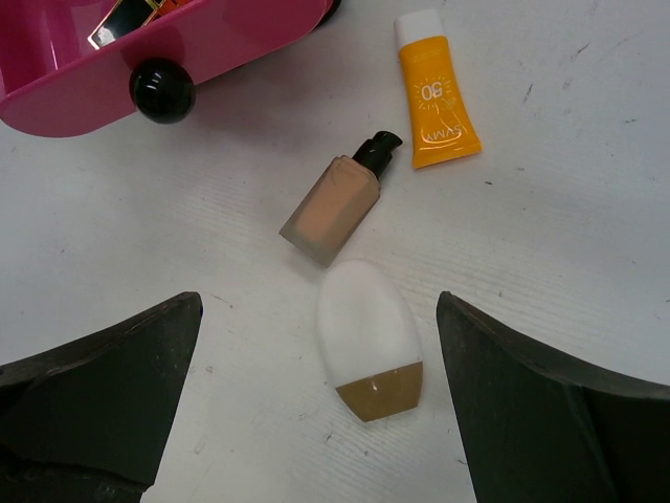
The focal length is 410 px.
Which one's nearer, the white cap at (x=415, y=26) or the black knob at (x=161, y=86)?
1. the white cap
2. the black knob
2
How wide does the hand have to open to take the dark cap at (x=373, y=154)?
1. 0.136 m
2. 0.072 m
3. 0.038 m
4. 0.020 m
4
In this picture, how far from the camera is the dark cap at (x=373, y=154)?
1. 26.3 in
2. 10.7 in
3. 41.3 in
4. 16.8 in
2
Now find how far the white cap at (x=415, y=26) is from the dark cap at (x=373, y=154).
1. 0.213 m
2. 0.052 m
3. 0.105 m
3
